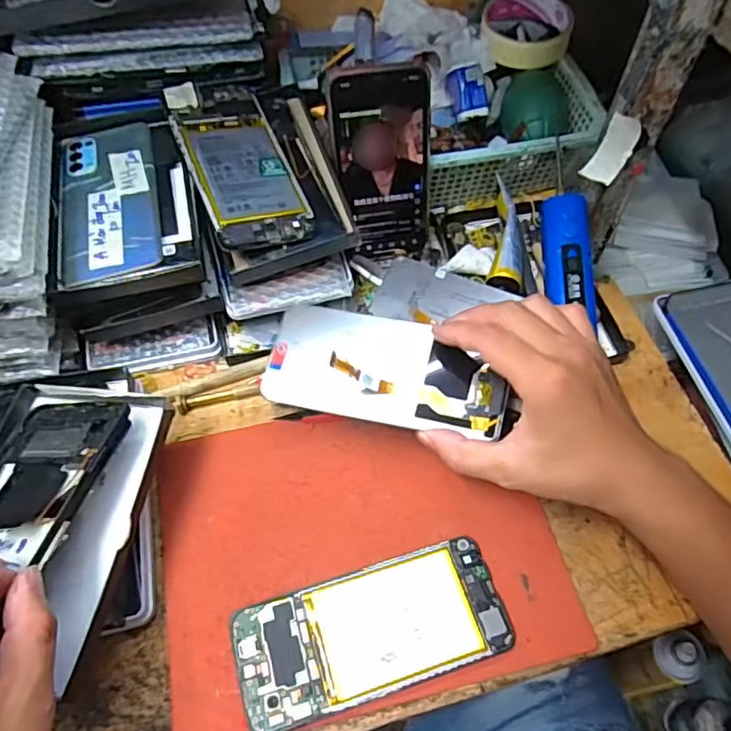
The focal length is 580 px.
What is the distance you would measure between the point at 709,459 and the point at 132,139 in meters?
0.50

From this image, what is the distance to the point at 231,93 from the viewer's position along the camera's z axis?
0.49 meters

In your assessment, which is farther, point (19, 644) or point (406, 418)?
point (406, 418)

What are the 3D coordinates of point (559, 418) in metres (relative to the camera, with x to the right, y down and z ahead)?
(0.108, 0.030, 0.320)

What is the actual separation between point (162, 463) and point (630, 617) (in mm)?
332

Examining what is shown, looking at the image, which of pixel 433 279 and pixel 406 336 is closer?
pixel 406 336

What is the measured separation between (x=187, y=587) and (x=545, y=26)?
23.12 inches

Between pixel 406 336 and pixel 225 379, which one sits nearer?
pixel 406 336

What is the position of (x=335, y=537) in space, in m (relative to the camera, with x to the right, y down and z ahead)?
(-0.020, 0.116, 0.383)

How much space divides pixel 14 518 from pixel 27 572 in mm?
54

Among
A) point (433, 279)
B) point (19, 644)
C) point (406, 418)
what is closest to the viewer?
point (19, 644)

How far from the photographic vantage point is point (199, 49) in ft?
1.56

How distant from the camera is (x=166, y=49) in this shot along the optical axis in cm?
46.6

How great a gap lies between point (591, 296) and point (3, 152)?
1.344 feet

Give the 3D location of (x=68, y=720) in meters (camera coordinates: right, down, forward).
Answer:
(-0.170, 0.204, 0.326)

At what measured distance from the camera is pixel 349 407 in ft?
1.27

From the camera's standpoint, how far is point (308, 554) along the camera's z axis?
1.239ft

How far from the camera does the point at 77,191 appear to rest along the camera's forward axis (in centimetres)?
45.0

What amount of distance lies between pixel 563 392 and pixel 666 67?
0.736 ft

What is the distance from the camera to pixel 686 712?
0.73 metres

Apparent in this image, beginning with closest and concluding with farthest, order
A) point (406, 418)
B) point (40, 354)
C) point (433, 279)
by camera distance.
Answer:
point (406, 418) → point (40, 354) → point (433, 279)

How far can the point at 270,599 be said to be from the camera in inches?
14.16

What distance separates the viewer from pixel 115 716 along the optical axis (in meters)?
0.33
